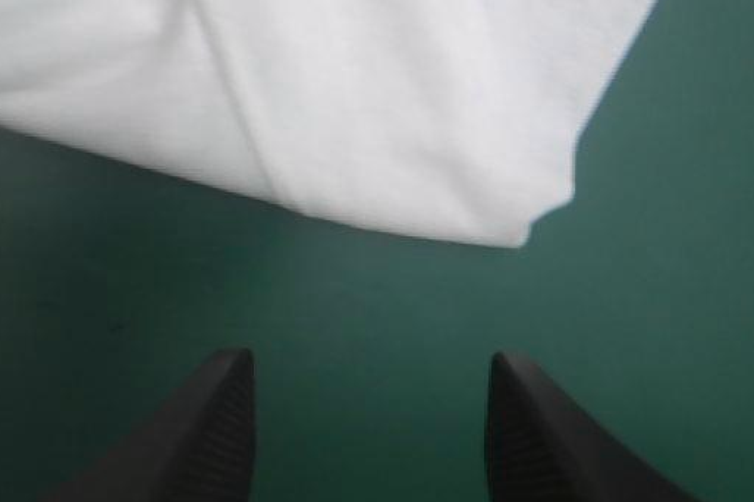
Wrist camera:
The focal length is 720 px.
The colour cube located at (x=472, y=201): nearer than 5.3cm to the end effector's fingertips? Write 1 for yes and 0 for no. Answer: I don't see the colour cube anywhere in the frame.
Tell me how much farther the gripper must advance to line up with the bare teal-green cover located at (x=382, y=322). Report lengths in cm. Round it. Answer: Roughly 10cm.
